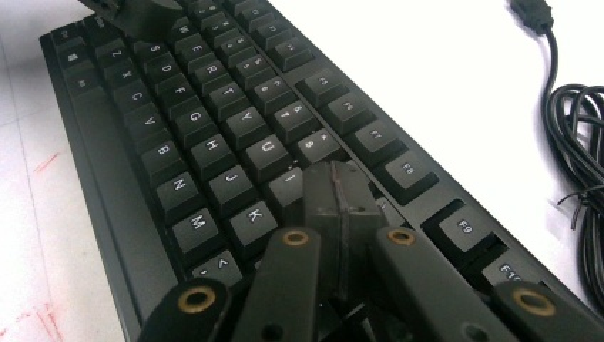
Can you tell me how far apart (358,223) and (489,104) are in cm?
13.1

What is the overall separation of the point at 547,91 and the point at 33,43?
30.9 cm

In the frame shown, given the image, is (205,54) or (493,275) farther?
(205,54)

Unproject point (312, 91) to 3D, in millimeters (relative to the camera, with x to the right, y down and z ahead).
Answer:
(5, -36, 141)

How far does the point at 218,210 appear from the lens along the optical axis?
11.7 centimetres

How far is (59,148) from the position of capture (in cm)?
15.8

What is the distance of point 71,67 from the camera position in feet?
0.531

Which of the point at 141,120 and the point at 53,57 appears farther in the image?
the point at 53,57

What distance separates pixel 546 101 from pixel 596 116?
0.82 inches

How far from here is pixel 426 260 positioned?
6.0 centimetres

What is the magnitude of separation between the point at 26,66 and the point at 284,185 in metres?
0.192

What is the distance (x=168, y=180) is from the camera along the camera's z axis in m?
0.124

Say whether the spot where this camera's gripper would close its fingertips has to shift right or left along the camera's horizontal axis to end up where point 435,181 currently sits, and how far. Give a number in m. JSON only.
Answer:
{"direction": "right", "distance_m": 0.042}

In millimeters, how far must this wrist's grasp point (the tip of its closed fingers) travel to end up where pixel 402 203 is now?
29

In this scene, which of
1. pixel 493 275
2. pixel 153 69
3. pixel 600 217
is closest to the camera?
pixel 493 275

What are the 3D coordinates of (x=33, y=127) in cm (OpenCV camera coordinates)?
(-14.4, -2.3, 16.6)

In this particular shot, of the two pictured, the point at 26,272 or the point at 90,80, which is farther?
the point at 90,80

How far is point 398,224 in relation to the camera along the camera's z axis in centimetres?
10.8

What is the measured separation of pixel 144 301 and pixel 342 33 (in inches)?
6.94

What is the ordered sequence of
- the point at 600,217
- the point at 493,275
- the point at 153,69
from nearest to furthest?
the point at 493,275 → the point at 600,217 → the point at 153,69

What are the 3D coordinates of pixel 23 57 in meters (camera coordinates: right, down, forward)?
(-0.175, -0.071, 0.194)

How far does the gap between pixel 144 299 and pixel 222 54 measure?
119 millimetres

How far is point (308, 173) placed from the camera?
3.72 inches

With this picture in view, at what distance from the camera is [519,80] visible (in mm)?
170

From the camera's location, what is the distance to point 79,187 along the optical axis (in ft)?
0.479

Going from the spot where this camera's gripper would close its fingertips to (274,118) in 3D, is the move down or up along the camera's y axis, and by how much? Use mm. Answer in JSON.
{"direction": "up", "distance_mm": 29}

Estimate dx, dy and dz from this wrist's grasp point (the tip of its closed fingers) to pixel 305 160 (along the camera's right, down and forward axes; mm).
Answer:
(-7, -11, 12)
